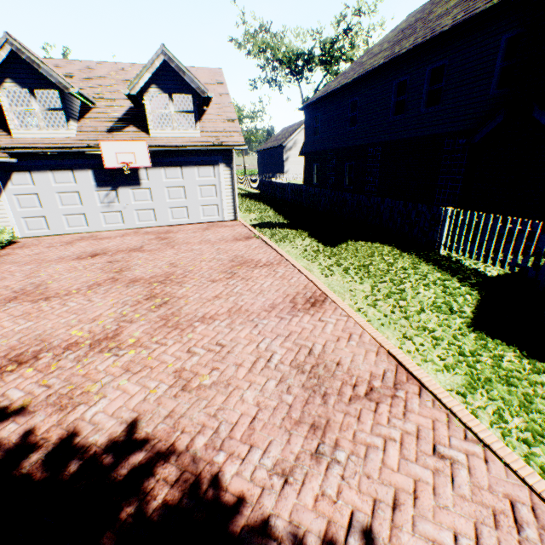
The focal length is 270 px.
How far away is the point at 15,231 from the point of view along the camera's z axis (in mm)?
11508

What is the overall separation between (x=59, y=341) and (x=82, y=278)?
3.05m

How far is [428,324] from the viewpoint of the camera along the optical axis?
17.1ft

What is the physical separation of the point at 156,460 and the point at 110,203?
12.1 m

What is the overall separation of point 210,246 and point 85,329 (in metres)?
5.35

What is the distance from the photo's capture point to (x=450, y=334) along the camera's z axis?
5004 mm

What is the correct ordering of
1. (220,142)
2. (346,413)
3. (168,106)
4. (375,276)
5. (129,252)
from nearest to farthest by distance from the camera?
(346,413)
(375,276)
(129,252)
(220,142)
(168,106)

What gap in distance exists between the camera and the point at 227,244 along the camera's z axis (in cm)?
1011

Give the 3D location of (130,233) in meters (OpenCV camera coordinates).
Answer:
(-6.30, -1.72, 12.11)

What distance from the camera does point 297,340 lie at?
4.82 meters

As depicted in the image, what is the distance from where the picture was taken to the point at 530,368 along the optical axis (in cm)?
422

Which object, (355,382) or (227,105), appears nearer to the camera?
(355,382)

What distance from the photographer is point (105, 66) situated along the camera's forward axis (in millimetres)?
14133

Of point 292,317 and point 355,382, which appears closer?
point 355,382

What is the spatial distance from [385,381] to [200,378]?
8.89ft

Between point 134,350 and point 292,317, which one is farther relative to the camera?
point 292,317

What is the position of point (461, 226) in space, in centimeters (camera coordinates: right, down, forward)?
(526, -126, 756)

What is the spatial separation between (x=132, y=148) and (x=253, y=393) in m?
11.6

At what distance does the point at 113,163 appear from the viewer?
1130 cm

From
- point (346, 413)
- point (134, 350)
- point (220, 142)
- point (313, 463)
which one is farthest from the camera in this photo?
point (220, 142)

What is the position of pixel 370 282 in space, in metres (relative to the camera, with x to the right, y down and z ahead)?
(2.42, 0.24, 6.70)

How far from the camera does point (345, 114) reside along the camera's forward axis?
56.5 ft

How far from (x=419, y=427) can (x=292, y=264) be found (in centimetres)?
523
